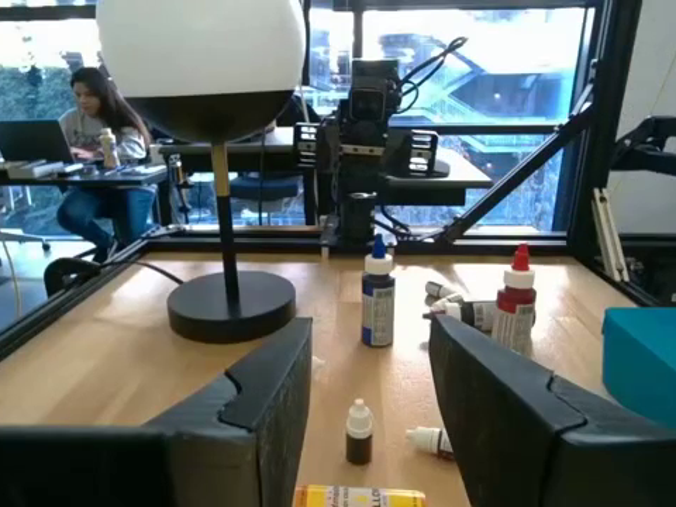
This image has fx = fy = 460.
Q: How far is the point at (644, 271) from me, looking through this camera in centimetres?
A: around 75 centimeters
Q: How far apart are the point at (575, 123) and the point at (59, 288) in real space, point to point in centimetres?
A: around 78 centimeters
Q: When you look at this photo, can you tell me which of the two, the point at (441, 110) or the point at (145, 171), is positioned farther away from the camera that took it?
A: the point at (441, 110)
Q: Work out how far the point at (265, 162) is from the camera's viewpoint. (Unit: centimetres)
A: around 104 centimeters
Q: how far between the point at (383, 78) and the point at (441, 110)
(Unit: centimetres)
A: around 280 centimeters
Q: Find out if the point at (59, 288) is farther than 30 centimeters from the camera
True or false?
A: true
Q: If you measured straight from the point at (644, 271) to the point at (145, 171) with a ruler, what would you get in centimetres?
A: around 197 centimeters
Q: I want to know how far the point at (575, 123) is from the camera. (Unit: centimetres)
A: around 68 centimeters
